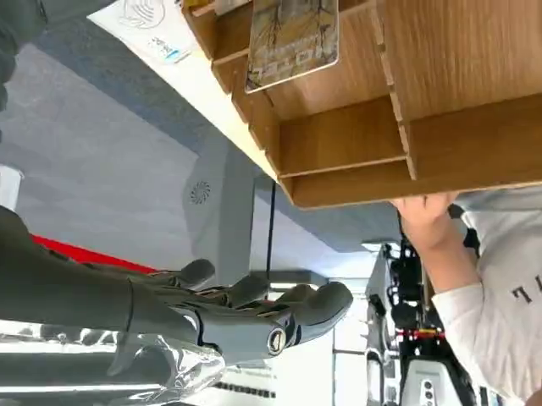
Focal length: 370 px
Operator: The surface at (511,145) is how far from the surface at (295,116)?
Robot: Estimated: 15.1 cm.
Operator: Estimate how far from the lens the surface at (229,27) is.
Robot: 23.3 cm.
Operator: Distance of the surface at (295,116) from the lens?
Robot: It's roughly 30.4 cm from the lens.
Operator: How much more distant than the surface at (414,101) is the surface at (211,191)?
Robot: 102.1 cm behind.
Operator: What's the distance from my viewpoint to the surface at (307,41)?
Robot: Depth: 19.3 cm.
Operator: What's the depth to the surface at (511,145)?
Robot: 24.5 cm, roughly.
